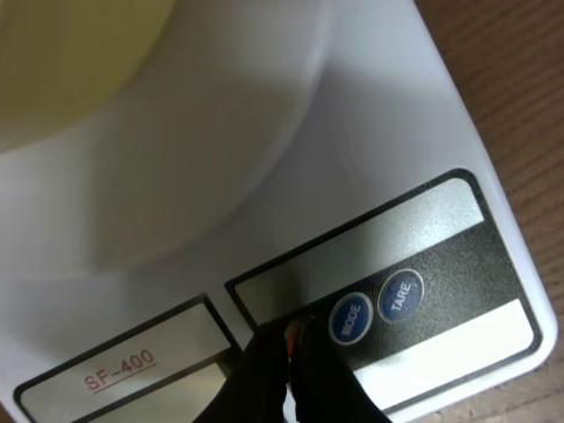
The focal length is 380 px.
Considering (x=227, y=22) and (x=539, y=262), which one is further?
(x=539, y=262)

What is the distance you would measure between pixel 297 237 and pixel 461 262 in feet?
0.138

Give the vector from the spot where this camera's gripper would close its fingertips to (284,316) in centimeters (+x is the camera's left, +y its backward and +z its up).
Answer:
(0.0, -0.7, 0.6)

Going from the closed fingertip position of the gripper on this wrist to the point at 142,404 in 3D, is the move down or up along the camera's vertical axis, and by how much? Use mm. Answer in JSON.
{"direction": "down", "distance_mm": 22}

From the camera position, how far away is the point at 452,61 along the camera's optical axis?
109 mm

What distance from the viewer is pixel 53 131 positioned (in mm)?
90

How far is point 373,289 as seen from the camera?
99 mm

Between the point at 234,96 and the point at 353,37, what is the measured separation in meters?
0.031

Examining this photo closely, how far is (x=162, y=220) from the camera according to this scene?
0.312ft

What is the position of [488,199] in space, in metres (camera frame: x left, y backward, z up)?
(-0.050, -0.092, 0.003)

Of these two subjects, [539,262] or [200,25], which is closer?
[200,25]

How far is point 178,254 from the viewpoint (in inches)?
3.96

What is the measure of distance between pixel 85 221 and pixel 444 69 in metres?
0.095

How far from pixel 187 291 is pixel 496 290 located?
81 millimetres

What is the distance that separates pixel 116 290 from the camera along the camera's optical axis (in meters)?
0.104

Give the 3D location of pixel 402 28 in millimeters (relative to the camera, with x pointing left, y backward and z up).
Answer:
(-28, -88, 43)

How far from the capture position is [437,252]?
0.096 meters

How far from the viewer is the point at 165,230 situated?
0.314ft

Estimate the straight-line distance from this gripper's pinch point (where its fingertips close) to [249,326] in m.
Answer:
0.013

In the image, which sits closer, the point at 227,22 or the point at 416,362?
the point at 227,22

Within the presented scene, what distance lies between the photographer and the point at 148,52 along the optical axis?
8.5 cm

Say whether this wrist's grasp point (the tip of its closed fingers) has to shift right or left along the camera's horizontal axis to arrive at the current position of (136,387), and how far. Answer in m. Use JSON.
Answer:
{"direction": "left", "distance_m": 0.043}

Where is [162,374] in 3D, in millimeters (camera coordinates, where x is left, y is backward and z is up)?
(34, -108, -46)

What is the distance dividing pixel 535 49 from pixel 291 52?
73 mm
